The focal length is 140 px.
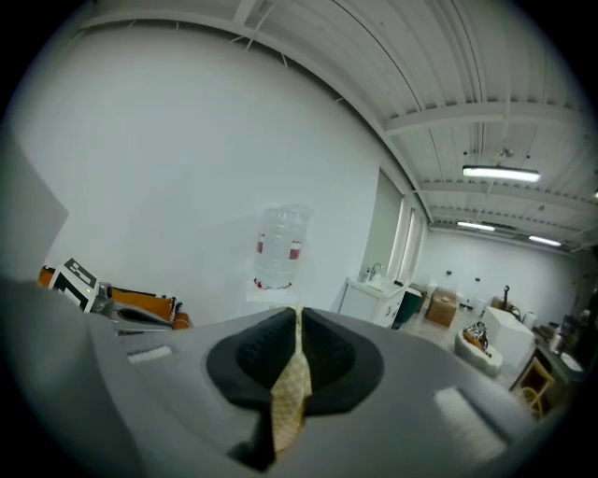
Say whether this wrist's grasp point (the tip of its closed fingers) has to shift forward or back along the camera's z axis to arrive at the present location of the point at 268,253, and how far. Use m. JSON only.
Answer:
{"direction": "forward", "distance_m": 0.608}

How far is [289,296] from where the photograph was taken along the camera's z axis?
0.760 meters

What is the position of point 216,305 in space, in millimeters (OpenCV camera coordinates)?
(-591, 471, 849)

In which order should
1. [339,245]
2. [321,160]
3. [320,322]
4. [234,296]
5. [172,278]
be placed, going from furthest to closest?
[339,245], [321,160], [234,296], [172,278], [320,322]

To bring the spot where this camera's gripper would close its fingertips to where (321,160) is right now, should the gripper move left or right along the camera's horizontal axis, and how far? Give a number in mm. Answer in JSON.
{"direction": "right", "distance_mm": 195}

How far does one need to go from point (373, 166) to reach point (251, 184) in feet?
5.155

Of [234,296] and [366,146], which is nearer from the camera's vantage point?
[234,296]

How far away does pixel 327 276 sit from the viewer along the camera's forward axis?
138.9 centimetres

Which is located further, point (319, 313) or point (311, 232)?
point (311, 232)

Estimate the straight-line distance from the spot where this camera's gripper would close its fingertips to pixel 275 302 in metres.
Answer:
0.640

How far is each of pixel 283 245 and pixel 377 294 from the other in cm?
119.3

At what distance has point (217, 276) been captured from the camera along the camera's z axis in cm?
83.7

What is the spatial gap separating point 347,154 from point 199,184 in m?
1.362

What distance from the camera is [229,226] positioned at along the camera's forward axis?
2.764 ft

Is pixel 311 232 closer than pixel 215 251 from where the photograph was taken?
No

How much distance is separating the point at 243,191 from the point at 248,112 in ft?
1.928

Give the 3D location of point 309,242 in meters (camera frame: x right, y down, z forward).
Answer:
(0.078, 0.031, 1.203)

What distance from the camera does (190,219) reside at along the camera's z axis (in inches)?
27.84

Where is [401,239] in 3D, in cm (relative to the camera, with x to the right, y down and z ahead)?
(228.3, 1.9, 281.2)

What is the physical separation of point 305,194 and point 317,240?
410 millimetres

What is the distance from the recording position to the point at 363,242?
165.4 centimetres

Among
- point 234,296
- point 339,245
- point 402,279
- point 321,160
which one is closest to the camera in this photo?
point 234,296

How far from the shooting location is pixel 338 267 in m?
1.467

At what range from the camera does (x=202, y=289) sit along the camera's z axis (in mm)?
790

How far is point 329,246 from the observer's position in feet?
4.391

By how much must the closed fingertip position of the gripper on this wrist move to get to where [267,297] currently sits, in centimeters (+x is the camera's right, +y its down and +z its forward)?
(-16.6, 25.6, 59.3)

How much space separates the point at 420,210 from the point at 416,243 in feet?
3.168
